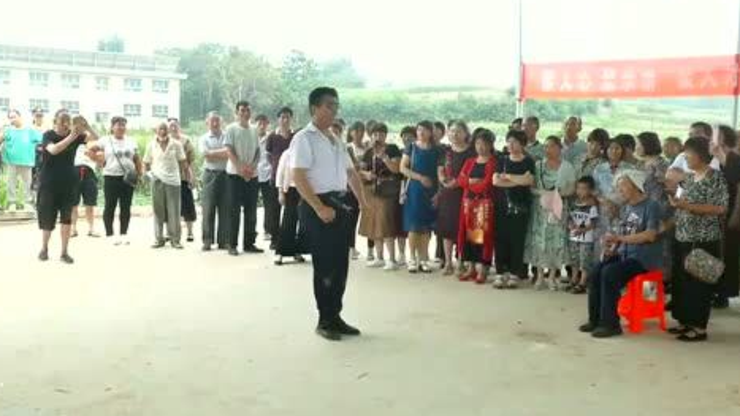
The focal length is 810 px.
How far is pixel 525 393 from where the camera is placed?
3.56m

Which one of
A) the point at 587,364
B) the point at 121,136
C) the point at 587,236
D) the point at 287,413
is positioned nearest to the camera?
the point at 287,413

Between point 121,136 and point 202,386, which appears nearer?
point 202,386

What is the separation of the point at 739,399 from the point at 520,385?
94 cm

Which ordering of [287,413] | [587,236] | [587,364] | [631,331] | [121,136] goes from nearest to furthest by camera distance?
1. [287,413]
2. [587,364]
3. [631,331]
4. [587,236]
5. [121,136]

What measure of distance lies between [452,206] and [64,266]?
3.22 m

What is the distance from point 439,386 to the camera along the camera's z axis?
11.9 ft

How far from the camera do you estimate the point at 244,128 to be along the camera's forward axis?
7.36 m

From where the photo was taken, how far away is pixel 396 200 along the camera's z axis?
269 inches

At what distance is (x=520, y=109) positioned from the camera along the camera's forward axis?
8433 mm

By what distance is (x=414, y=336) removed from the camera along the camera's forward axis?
4.55 m

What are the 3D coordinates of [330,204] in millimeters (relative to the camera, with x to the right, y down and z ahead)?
(-215, -17, 4399)

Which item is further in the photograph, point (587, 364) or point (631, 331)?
point (631, 331)

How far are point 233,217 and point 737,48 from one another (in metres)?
4.66

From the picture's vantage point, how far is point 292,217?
251 inches

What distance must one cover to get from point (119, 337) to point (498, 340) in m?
2.08

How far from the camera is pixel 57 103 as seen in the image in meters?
10.7

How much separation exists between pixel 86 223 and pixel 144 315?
4981 mm

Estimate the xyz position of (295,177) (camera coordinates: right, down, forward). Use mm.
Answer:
(-393, -159, 4278)

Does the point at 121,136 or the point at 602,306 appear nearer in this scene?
the point at 602,306

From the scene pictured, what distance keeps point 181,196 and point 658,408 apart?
18.8 feet

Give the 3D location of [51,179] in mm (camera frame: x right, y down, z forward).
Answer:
(-2593, -232, 6624)

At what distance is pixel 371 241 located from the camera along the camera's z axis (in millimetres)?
7062
